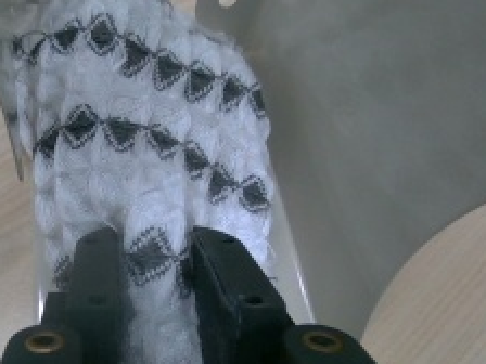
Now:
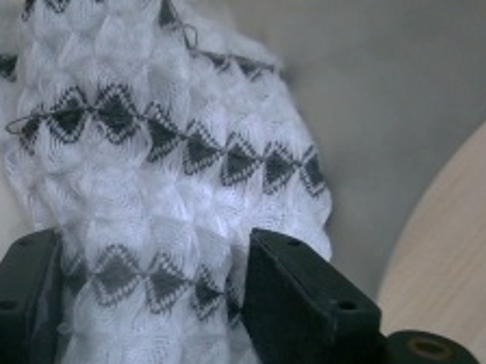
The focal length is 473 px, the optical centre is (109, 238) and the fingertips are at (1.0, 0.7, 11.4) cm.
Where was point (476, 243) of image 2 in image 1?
[452, 294]
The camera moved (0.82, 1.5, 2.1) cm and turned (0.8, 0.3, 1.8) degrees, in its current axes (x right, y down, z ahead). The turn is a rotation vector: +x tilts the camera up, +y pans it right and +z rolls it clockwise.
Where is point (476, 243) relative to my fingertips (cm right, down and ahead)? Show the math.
Same point in image 1: (452, 294)
Lens distortion: small
Without the rotation = (452, 294) rotated by (-0.8, -0.3, -1.8) degrees = (450, 290)
Disparity in y = 290 - 243 = 47 px
Pixels from centre = 290 - 238 = 52 px
Depth = (focal length × move down - pixels from centre × move ahead) / disparity = (473 × 1.5 - 52 × 2.1) / 47 = (709.5 - 109.2) / 47 = 600.3 / 47 = 12.8 cm
Right of the camera ≈ 10.1 cm
Down from the camera ≈ 0.1 cm
Offset = (right, down, depth) - fingertips = (10.1, 0.1, 12.8) - (1.0, 0.7, 11.4) = (9.1, -0.6, 1.4) cm
Would the fingertips close on that exact spot? no
